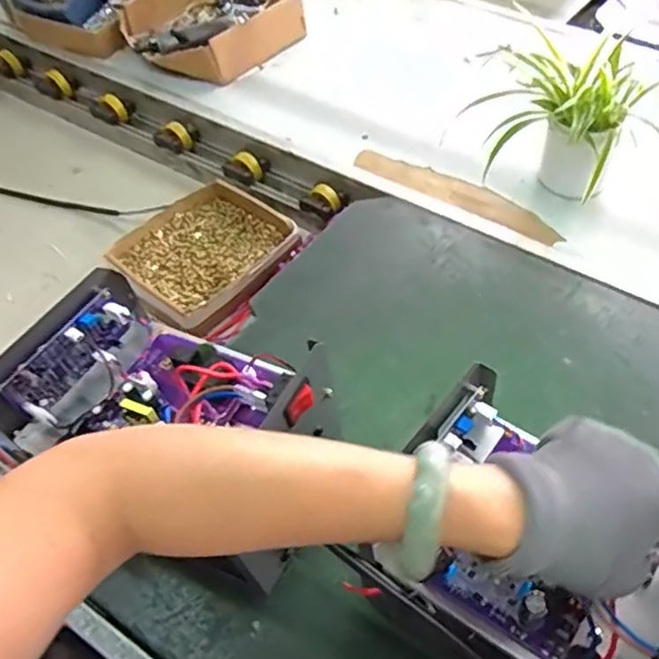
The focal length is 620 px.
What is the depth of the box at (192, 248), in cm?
85.8
